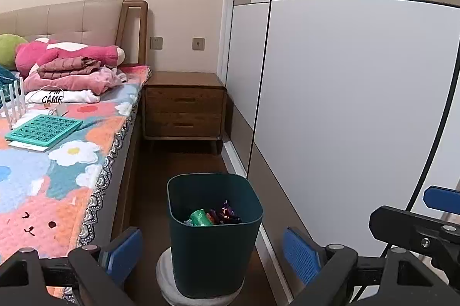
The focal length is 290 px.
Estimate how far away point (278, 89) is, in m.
0.963
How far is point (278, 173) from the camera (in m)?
0.975
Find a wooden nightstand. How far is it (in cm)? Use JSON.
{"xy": [184, 112], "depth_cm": 165.9}
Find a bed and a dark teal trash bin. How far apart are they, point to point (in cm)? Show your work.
Bed: pixel (24, 183), depth ≈ 59.5 cm
Dark teal trash bin: pixel (214, 253), depth ≈ 63.8 cm
Offset across the image ≈ 49.3 cm
Depth offset = 63.8 − 59.5 = 4.3 cm
Distance = √(offset across the image² + depth offset²) = √(49.3² + 4.3²) = 49.5 cm
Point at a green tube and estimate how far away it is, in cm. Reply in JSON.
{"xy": [200, 217], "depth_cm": 77.1}
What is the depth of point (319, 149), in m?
0.698
